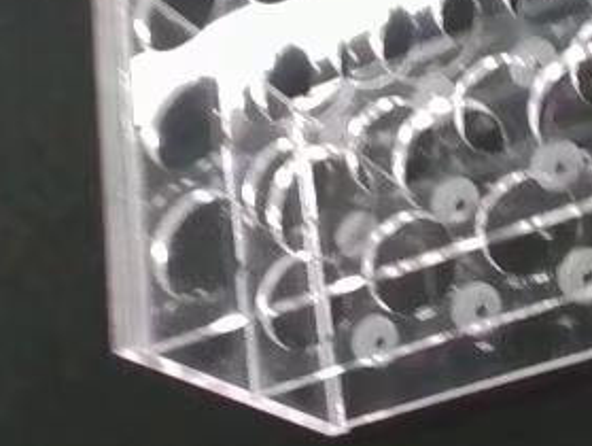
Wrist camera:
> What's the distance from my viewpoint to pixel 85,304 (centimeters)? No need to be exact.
It's about 32 cm away.
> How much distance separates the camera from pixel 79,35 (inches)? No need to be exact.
Around 14 in.
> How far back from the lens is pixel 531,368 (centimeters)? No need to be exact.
Close to 25 cm.
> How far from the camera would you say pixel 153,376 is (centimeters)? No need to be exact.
Maybe 30 cm.
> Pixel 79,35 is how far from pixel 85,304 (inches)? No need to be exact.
That's roughly 3 in.
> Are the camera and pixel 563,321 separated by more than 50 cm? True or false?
false
